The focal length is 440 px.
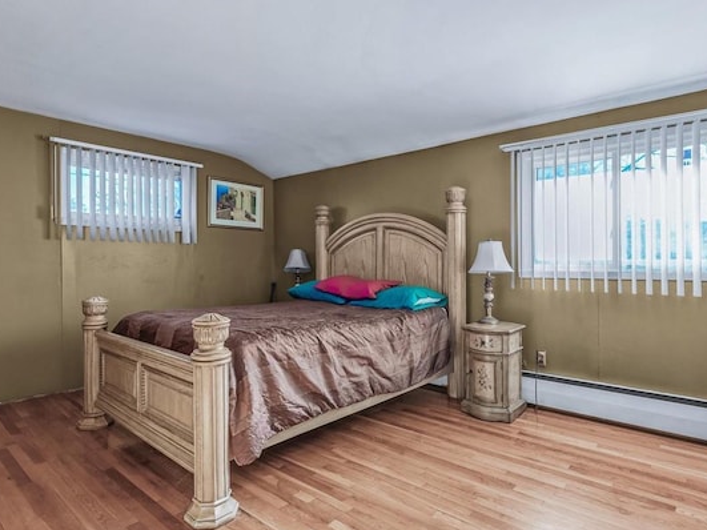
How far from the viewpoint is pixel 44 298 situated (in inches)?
138

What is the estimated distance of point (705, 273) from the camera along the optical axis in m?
2.70

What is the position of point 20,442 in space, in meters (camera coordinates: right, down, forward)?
(-2.03, 1.08, 2.59)

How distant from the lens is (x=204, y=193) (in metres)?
4.53

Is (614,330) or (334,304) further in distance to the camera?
(334,304)

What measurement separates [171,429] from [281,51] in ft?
6.84

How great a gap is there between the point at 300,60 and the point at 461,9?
0.96 metres

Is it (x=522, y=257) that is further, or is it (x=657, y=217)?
(x=522, y=257)

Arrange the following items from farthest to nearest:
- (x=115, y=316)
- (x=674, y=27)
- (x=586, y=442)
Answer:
1. (x=115, y=316)
2. (x=586, y=442)
3. (x=674, y=27)

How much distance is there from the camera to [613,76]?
8.80 ft

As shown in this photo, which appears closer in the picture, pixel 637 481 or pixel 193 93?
pixel 637 481

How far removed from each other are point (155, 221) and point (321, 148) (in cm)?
174

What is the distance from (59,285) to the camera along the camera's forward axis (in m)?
3.58

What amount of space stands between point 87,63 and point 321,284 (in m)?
2.36

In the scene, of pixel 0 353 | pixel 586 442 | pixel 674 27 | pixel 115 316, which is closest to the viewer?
pixel 674 27

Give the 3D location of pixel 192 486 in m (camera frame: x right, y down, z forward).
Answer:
(-0.80, 1.10, 2.14)

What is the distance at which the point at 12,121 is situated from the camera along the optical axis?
3.35m

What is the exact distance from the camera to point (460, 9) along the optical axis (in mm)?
2008

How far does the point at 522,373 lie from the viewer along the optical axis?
342 cm

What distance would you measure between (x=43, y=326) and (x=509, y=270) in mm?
3705

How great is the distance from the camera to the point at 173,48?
93.5 inches

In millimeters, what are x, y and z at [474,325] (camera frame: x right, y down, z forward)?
(892, 448, 3245)

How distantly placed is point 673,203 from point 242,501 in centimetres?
300
